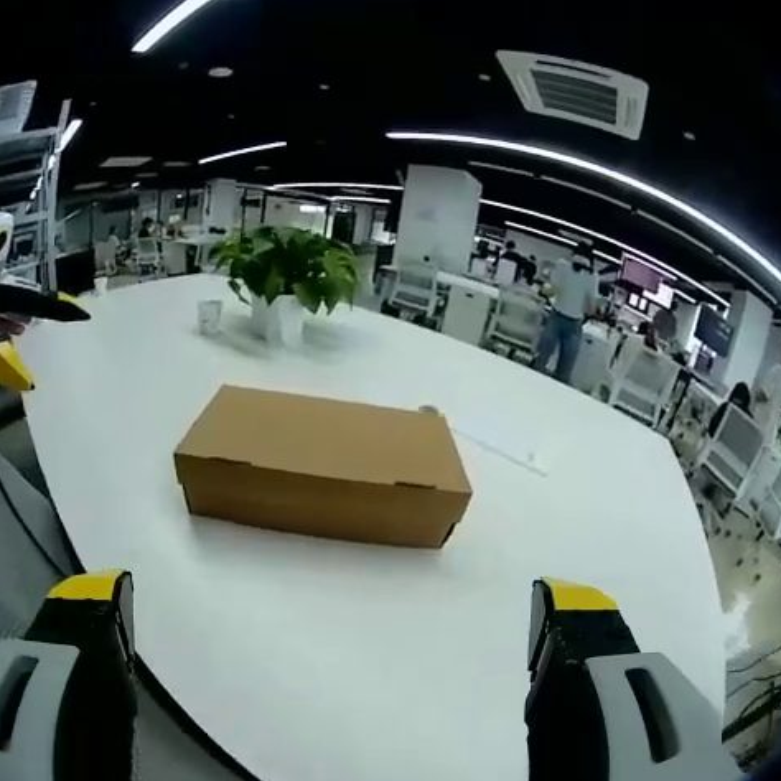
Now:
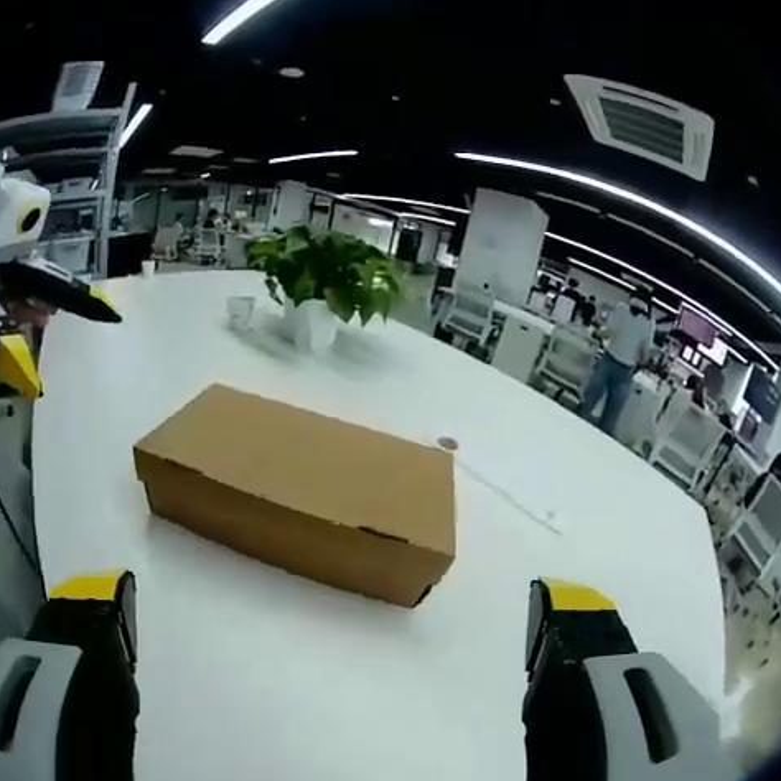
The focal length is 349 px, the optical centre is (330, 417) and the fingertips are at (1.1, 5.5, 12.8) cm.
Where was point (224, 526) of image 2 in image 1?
[268, 509]
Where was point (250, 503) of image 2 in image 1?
[296, 482]
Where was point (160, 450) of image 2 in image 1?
[200, 451]
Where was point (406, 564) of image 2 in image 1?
[432, 509]
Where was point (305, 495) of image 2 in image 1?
[338, 466]
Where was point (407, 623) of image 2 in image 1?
[436, 563]
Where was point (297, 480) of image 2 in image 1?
[329, 455]
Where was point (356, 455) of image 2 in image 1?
[368, 428]
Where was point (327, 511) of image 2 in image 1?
[362, 476]
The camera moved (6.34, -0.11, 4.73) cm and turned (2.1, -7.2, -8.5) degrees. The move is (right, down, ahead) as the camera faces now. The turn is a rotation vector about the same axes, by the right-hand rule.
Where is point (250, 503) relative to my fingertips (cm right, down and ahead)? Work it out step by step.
Same point in image 1: (296, 482)
Lens distortion: small
With the camera's turn undone = (296, 482) rotated by (-2.1, 7.2, 8.5) degrees = (330, 492)
Disparity in x = 330 - 250 = 80 px
Pixels from centre = 330 - 330 = 0 px
Depth = (focal length × move right - pixels from centre × move ahead) / disparity = (349 × 6.34 - 0 × 4.73) / 80 = (2212.66 - 0) / 80 = 2212.66 / 80 = 27.7 cm
Right of the camera ≈ -6.6 cm
Down from the camera ≈ 7.0 cm
From the fingertips = (right, down, depth) - fingertips = (-6.6, 7.0, 27.7) - (1.1, 5.5, 12.8) = (-7.7, 1.5, 14.9) cm
Between the fingers? no
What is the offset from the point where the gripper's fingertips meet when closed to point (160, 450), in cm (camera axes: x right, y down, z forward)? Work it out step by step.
Same point in image 1: (200, 451)
Lens distortion: too large to triangulate
Depth ≈ 28.8 cm
Right of the camera ≈ -15.3 cm
Down from the camera ≈ 3.0 cm
From the fingertips = (right, down, depth) - fingertips = (-15.3, 3.0, 28.8) - (1.1, 5.5, 12.8) = (-16.4, -2.5, 16.0) cm
Between the fingers? no
